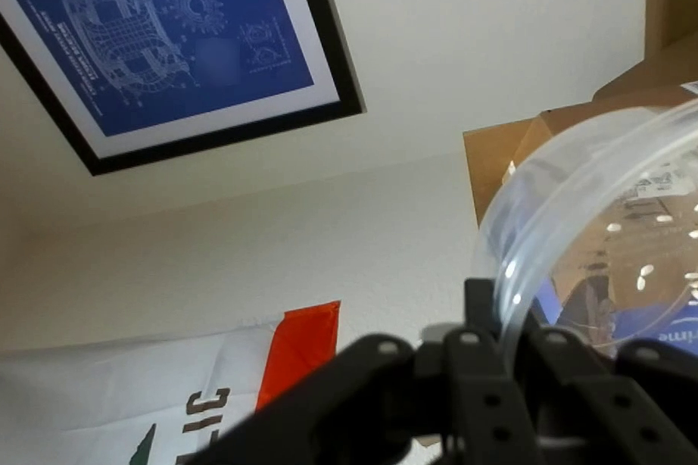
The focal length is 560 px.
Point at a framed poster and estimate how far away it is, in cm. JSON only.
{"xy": [176, 67], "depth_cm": 131.0}
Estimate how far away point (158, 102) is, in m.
1.359
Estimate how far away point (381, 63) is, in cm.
131.1
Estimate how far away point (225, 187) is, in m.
1.491
